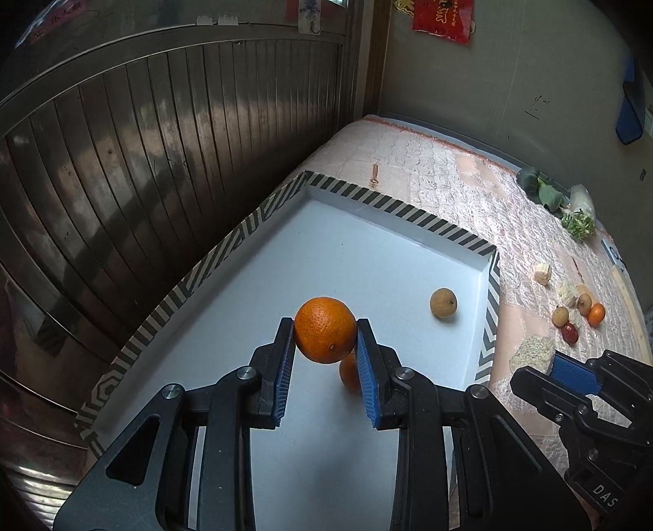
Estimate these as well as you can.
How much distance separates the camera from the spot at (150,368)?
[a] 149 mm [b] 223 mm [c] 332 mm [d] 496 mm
a
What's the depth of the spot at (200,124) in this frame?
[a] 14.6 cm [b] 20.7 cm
b
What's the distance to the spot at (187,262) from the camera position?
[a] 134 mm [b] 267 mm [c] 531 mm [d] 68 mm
b
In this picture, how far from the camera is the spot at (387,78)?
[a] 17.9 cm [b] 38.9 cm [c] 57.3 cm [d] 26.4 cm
c
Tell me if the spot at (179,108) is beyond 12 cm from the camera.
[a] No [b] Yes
b
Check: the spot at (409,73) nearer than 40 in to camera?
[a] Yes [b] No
a
